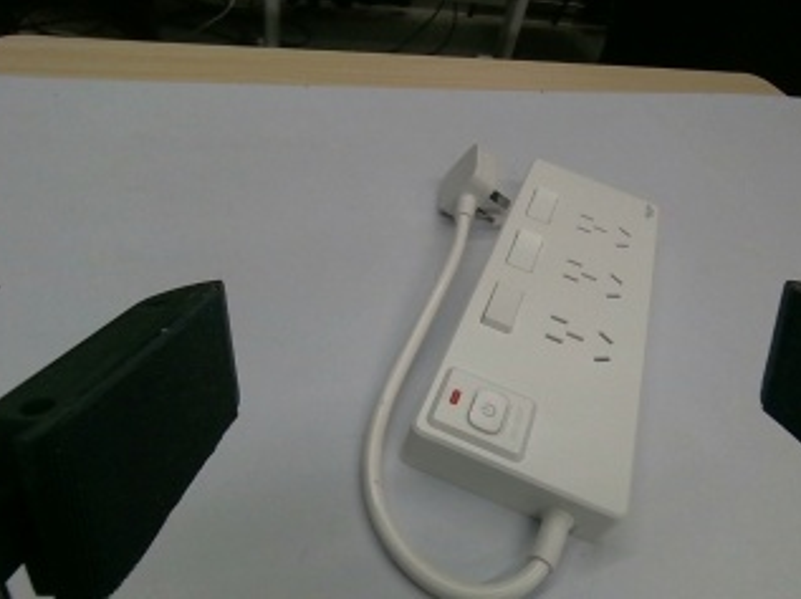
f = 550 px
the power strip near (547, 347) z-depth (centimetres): 24.5
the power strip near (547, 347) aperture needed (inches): 3.3
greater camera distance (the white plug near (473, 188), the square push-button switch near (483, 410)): white plug
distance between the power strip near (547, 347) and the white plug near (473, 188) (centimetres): 10.9
